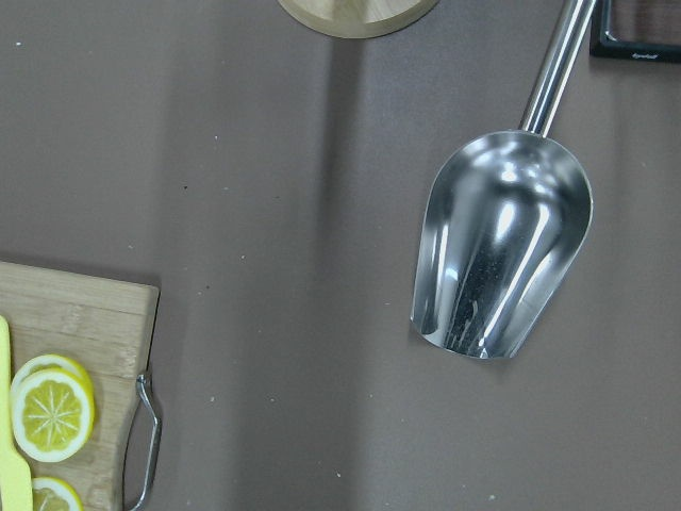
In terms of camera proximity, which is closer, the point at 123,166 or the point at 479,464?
the point at 479,464

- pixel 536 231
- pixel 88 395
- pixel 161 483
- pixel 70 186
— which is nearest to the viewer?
pixel 536 231

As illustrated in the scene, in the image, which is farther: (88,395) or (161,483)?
(161,483)

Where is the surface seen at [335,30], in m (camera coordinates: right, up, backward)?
(-0.004, 0.163, -0.360)

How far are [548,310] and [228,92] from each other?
0.913ft

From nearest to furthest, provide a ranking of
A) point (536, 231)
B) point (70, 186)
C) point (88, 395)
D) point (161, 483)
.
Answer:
point (536, 231) → point (88, 395) → point (161, 483) → point (70, 186)

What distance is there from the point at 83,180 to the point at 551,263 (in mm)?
340

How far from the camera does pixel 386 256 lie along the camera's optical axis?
34.8 centimetres

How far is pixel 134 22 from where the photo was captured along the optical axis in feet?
1.247

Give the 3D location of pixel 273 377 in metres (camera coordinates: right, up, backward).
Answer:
(-0.048, -0.087, -0.348)

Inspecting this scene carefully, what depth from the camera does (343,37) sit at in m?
0.362

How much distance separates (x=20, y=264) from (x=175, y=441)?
17.9cm

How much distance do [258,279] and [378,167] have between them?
0.118m

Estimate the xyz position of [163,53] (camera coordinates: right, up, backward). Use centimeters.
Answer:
(-13.6, 15.3, -37.6)

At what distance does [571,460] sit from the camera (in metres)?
0.325

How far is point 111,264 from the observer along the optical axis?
1.202 feet

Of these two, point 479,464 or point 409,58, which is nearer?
point 479,464

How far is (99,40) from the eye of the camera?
38.2cm

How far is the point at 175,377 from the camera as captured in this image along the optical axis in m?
0.355

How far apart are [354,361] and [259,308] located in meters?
0.078

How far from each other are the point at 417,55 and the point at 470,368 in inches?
8.88

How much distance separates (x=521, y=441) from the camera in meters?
0.329

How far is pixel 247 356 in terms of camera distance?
351 millimetres
